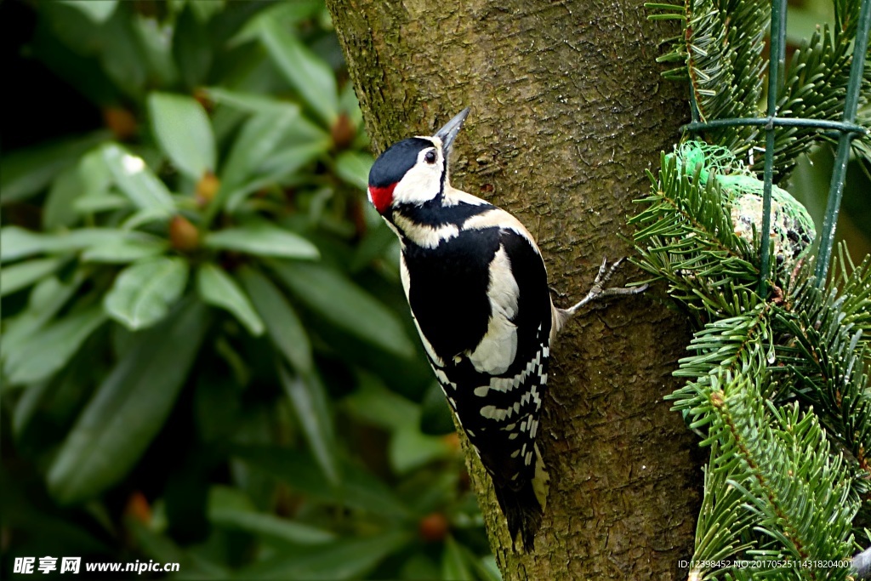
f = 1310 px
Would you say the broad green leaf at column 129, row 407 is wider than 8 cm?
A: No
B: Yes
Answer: A
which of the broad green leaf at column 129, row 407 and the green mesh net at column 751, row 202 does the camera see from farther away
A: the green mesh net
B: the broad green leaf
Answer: B
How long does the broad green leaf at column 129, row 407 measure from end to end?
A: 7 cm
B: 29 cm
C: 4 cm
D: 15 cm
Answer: D
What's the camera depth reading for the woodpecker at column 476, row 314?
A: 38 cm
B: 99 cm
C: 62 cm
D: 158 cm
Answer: C
